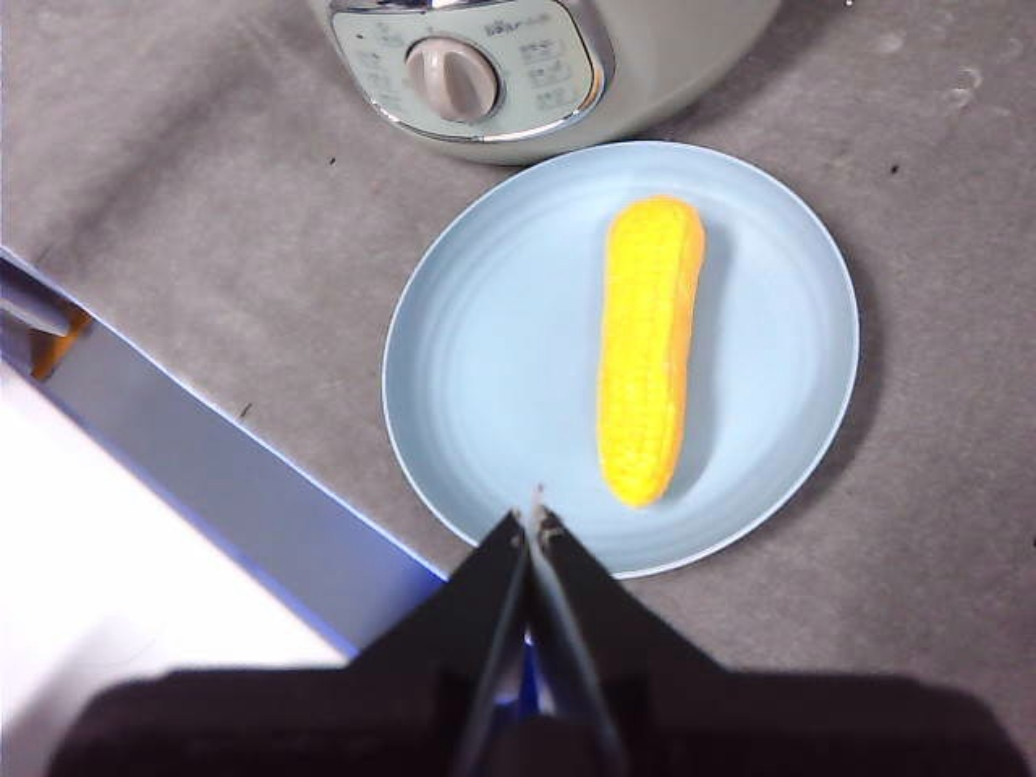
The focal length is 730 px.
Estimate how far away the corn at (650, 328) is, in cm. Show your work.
Physical size ≈ 12.9 cm
Opposite edges: (638, 506), (659, 196)
Size in the image = √((659 − 638)² + (506 − 196)²) = 311 px
Distance = focal length × physical size / size in the image = 730 × 12.9 / 311 = 30.3 cm
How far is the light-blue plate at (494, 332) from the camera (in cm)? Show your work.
Physical size ≈ 20.3 cm
Opposite edges: (399, 303), (847, 403)
Size in the image = √((847 − 399)² + (403 − 303)²) = 459 px
Distance = focal length × physical size / size in the image = 730 × 20.3 / 459 = 32.3 cm
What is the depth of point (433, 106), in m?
0.32
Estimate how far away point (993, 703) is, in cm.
23.8
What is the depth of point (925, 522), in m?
0.27
